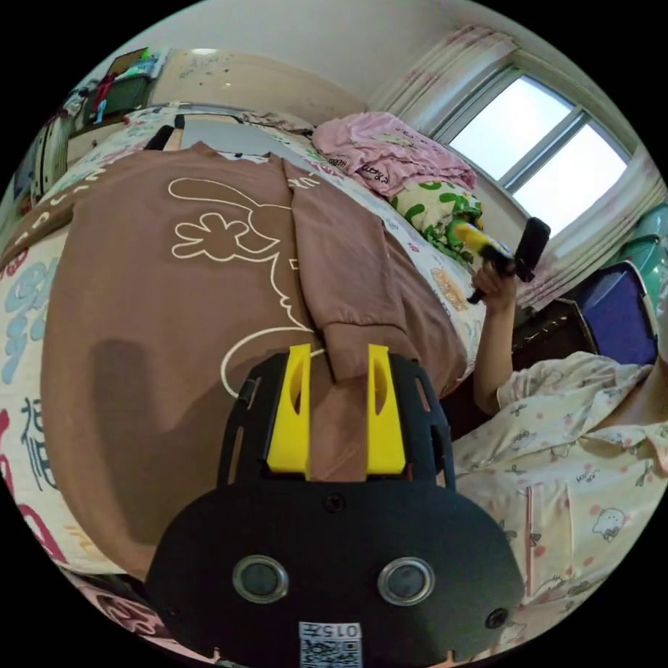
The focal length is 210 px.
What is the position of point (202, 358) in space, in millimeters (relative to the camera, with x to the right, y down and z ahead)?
(-137, 24, 187)

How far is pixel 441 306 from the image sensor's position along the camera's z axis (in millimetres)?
535

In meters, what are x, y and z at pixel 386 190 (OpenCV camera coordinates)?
(0.305, -0.861, 1.031)

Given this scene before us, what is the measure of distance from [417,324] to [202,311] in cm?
38.6

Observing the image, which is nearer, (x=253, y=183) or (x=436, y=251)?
(x=253, y=183)

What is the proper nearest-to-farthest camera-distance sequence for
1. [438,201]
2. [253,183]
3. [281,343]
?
[281,343], [253,183], [438,201]

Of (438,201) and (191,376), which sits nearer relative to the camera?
(191,376)

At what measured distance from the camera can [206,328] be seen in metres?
0.205

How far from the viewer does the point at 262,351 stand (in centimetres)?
22.4

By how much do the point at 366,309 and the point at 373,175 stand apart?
3.744 ft

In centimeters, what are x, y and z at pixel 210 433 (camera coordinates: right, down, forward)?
(-11.6, 9.1, 15.8)

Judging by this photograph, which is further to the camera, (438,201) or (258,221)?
(438,201)

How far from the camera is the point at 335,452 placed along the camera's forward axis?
8.06 inches

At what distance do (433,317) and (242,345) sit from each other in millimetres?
433

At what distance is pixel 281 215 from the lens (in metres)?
0.393

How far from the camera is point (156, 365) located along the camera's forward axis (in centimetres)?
15.8

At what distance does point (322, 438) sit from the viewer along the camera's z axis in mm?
205

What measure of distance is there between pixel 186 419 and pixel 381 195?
1.397 metres

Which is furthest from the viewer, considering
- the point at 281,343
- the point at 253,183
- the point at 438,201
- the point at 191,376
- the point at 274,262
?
the point at 438,201

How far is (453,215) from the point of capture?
1051 millimetres

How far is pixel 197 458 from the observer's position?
0.139 meters

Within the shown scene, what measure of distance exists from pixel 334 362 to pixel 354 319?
0.087m

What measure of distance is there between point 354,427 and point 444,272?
34.60 inches
